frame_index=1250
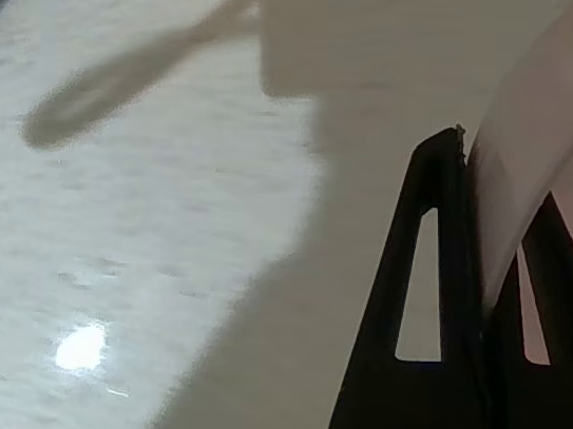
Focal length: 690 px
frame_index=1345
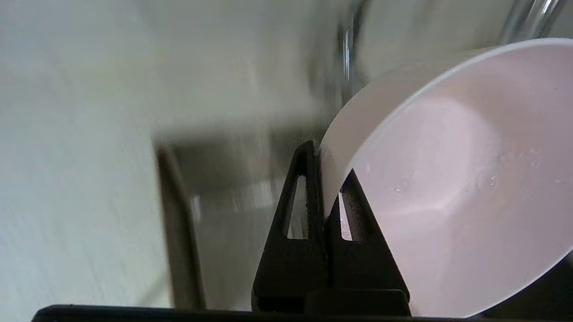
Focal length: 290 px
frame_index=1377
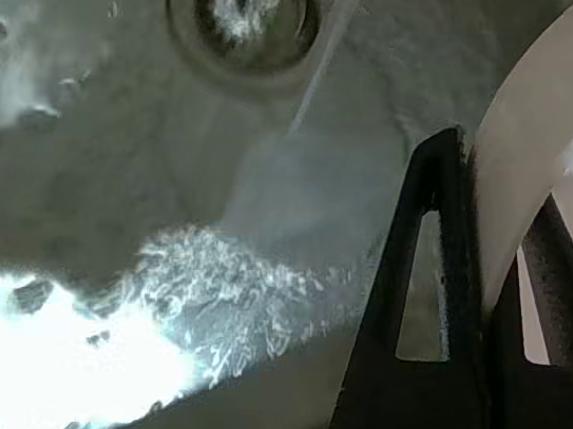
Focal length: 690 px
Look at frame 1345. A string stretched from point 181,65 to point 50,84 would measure seventeen centimetres.
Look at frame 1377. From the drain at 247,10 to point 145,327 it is twenty-two centimetres.
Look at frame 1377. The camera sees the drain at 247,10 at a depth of forty-seven centimetres.
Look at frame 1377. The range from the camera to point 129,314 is forty-four centimetres.
